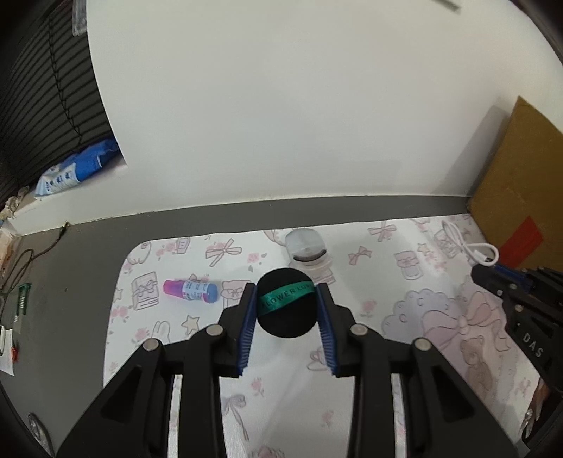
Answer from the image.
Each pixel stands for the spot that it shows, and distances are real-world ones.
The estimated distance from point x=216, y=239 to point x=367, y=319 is 0.184 metres.
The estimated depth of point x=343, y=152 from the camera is 0.234 metres.
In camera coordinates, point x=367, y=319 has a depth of 0.183 metres.
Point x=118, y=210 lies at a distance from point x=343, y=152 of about 0.333 metres.
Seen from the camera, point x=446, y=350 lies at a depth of 0.152 metres.
